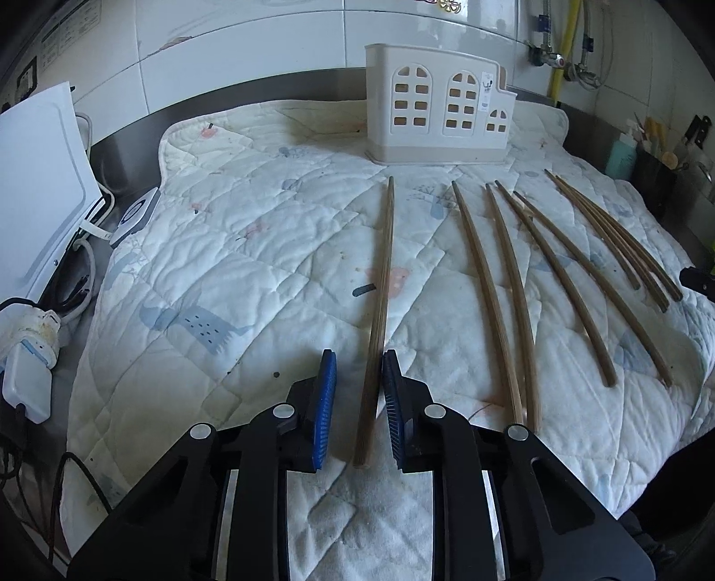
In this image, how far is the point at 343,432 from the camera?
10.3 centimetres

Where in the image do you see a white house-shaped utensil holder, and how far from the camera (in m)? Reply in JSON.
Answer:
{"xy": [438, 116], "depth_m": 0.254}

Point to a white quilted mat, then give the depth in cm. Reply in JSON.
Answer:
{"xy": [250, 250], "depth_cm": 18.5}

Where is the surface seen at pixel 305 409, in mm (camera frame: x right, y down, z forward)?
(-17, 37, 77)

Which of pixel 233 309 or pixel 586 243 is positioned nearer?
pixel 233 309

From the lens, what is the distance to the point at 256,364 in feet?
0.409

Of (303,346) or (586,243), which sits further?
(586,243)

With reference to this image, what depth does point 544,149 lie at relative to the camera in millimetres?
399

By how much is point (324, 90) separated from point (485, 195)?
0.282 m

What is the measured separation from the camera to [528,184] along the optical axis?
271 mm

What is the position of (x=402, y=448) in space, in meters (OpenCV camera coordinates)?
(0.011, 0.042, 0.064)

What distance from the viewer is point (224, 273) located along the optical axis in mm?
169

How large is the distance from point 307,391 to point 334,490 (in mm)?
45

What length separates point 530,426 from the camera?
0.321ft

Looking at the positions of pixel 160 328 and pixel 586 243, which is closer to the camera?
pixel 160 328

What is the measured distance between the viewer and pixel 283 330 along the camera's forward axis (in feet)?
0.454

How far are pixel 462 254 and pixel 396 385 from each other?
0.395 feet

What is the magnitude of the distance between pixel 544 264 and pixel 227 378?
220mm

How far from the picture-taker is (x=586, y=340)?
126mm

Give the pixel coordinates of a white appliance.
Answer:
(36, 197)
